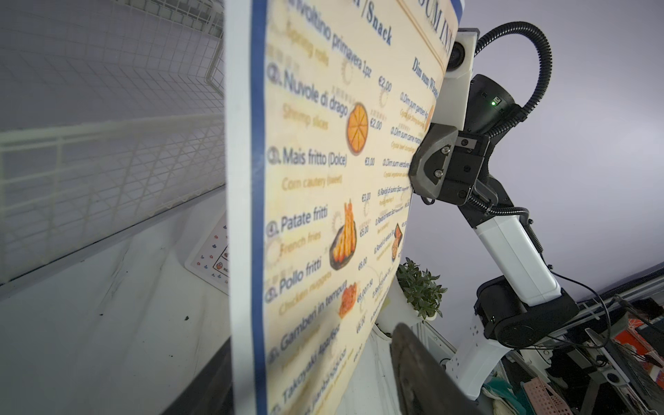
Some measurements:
Identify whether the end effector should move up or down in the wrist image to point at the curled menu. Use a full sentence. In the gripper's camera frame, the direction toward the curled menu is up.
Along the tool's pointing axis, how far past the tip is the curled menu in cm? Use a full sentence. The forward offset of the curled menu from the gripper's fingertips along the approach axis is 1.6 centimetres.
